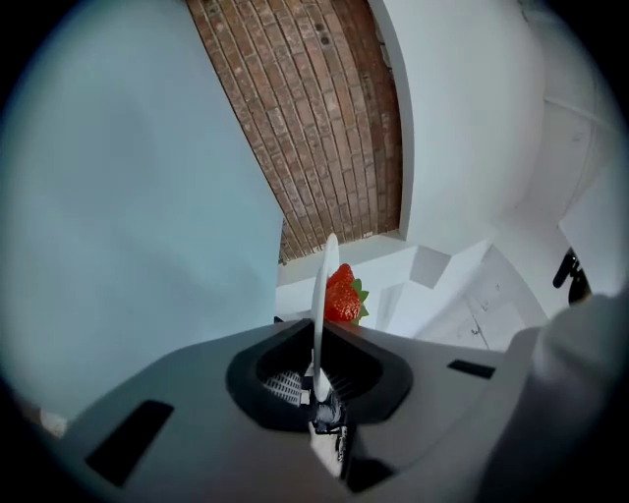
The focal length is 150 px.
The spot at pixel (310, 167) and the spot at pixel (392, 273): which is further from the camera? spot at pixel (392, 273)
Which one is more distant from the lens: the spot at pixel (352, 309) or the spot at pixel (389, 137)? spot at pixel (389, 137)
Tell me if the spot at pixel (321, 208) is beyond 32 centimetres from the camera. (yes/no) Yes
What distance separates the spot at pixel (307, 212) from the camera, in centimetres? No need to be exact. 67
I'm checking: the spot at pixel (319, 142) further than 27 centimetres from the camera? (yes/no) Yes
